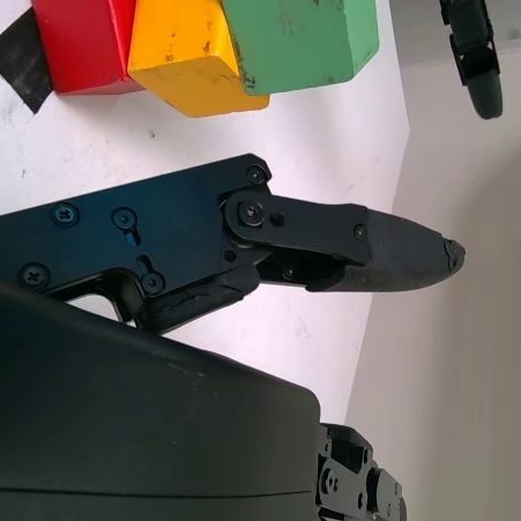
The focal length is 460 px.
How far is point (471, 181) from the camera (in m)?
1.11
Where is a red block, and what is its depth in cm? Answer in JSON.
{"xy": [86, 34], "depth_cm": 19.5}
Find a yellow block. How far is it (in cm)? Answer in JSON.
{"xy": [184, 60], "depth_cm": 17.9}
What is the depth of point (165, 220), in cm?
8.6
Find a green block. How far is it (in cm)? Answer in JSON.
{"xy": [294, 45], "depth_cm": 17.5}
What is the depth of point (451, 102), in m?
1.26
